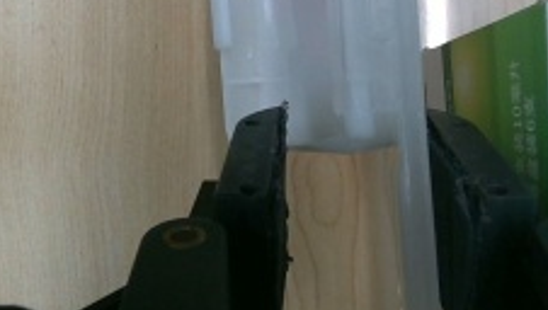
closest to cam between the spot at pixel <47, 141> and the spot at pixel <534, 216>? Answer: spot at pixel <534, 216>
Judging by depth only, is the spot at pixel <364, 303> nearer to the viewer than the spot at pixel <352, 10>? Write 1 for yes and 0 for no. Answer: 0
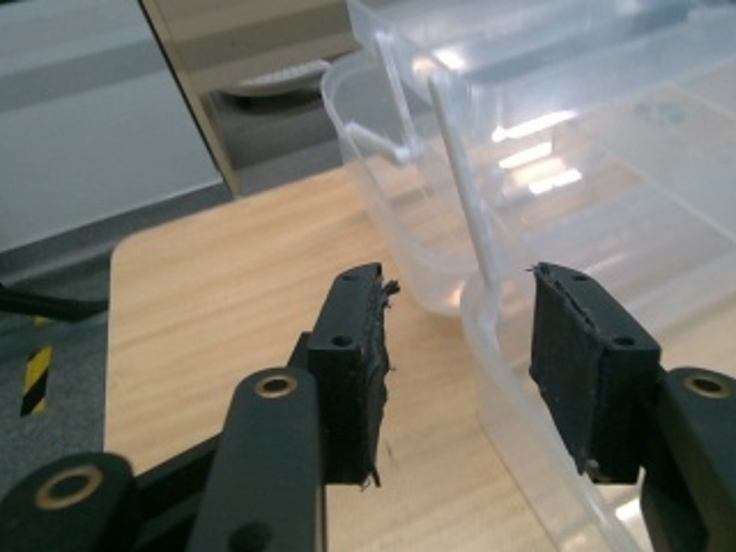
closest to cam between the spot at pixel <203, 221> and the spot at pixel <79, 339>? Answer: spot at pixel <203, 221>
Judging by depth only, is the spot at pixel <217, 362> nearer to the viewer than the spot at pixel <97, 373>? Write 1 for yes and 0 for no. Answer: 1
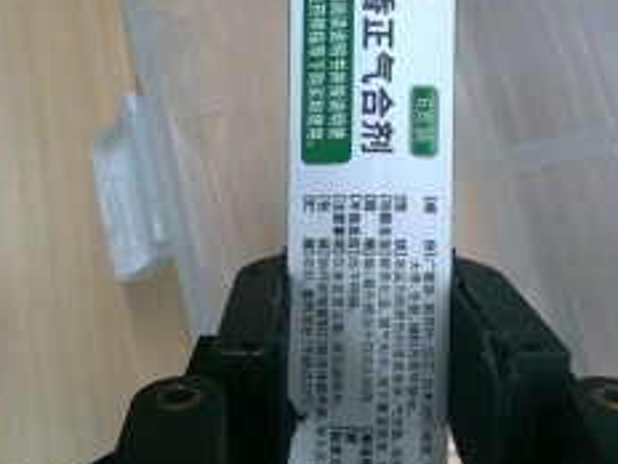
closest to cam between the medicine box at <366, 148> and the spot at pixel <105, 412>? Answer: medicine box at <366, 148>
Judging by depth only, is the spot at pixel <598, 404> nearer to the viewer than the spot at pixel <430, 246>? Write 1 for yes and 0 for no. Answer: 1
